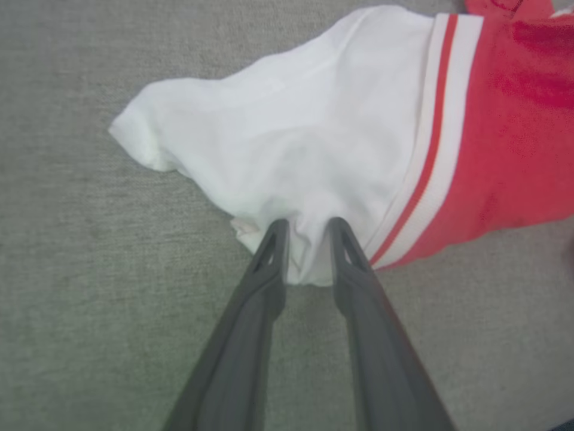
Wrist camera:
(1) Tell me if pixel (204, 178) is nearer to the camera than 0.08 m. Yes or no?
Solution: No
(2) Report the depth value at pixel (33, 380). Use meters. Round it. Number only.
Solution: 0.11
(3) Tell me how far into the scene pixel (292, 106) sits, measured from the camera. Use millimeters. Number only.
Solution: 124
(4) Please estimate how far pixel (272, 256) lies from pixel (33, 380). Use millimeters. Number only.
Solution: 95
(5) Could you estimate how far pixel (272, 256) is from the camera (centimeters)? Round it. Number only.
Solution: 9
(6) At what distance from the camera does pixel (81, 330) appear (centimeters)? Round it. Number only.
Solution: 11
